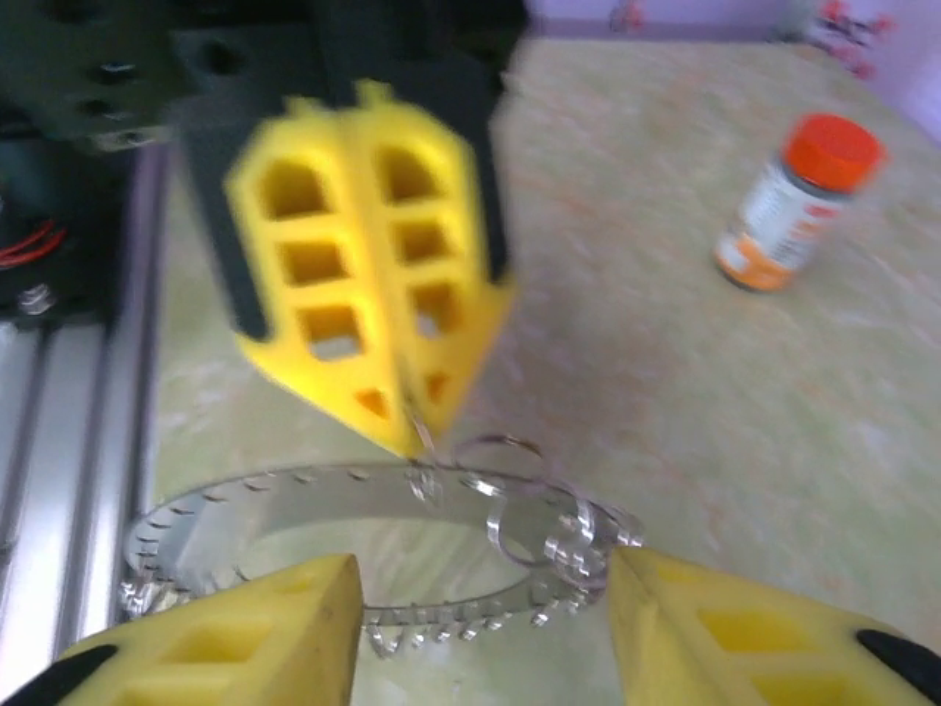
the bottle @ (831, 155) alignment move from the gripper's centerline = Right: 0.199 m; up: 0.040 m.
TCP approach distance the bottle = 0.269 m.
